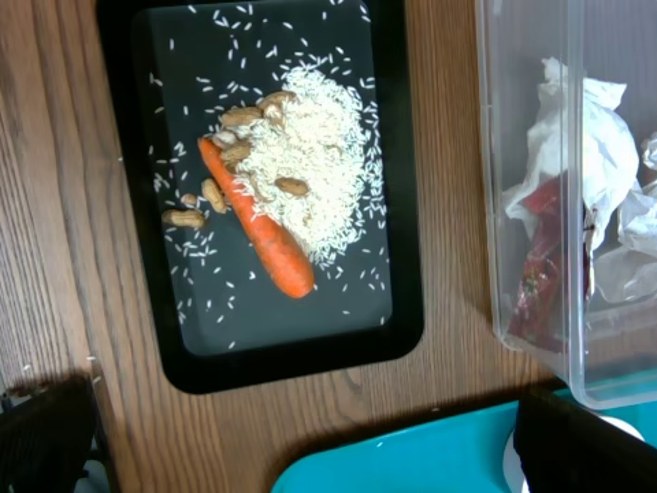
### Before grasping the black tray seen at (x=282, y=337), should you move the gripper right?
no

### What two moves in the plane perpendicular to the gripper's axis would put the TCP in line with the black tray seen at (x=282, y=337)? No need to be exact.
0.02 meters left; 0.14 meters down

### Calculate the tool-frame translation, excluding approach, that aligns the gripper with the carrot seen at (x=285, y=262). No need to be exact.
0.02 meters left; 0.07 meters down

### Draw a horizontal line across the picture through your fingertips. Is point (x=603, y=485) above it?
no

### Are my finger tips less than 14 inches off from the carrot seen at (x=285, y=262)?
yes

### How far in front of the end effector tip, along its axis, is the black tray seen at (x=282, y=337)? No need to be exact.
0.21 meters

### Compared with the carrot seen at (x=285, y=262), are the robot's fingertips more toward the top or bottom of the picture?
bottom

